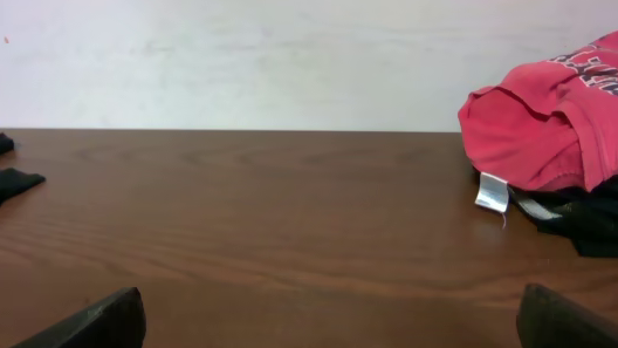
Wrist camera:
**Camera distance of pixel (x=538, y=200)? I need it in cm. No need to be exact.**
38 cm

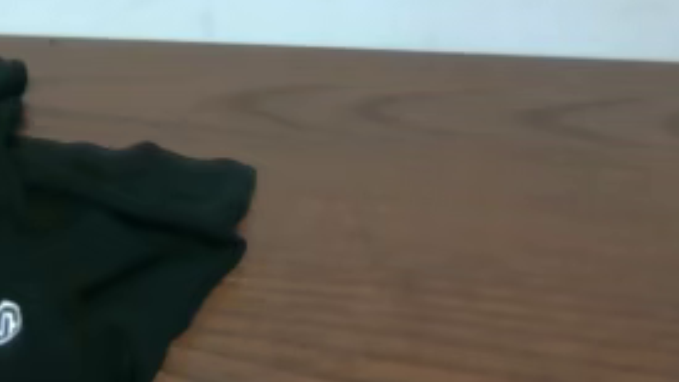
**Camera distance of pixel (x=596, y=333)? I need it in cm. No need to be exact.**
38 cm

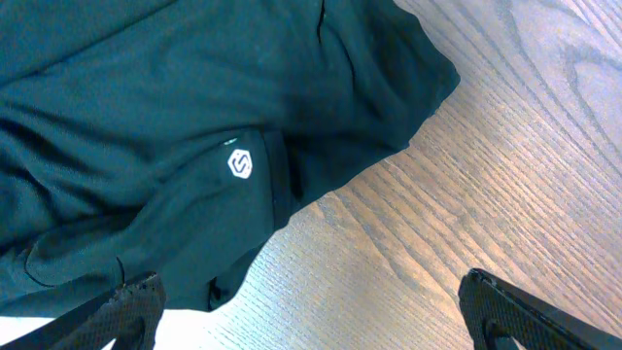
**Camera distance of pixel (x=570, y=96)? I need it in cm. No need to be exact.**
28 cm

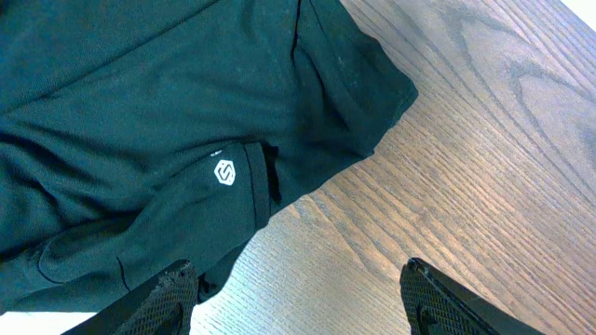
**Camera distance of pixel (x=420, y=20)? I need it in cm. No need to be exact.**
30 cm

